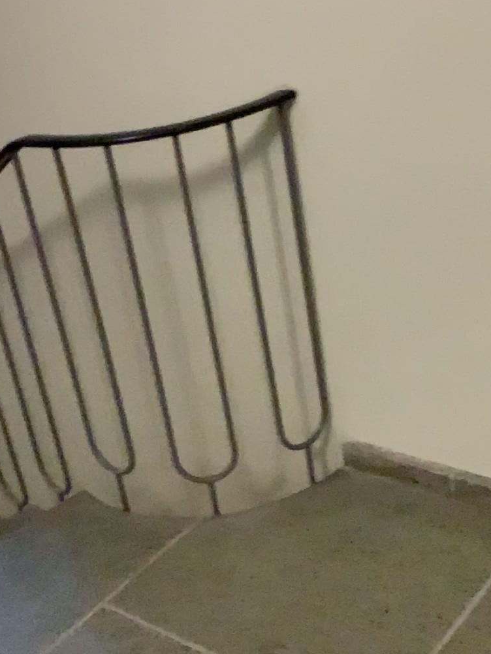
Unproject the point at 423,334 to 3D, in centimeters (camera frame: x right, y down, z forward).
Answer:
(38, 2, 223)

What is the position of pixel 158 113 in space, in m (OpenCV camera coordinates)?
(-0.20, -0.50, 2.47)

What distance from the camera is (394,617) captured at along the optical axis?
2.01 m

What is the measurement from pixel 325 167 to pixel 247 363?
0.61 m

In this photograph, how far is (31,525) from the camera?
259 cm

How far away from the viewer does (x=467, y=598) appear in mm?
2025

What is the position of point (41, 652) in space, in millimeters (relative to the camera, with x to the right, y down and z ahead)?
(-399, 638, 2093)

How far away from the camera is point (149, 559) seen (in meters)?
2.31

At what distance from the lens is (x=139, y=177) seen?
2623mm

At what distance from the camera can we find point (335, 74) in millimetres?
2085

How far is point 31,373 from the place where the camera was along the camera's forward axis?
2757mm

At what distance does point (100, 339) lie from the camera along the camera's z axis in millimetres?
2636

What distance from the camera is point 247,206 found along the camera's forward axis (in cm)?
242
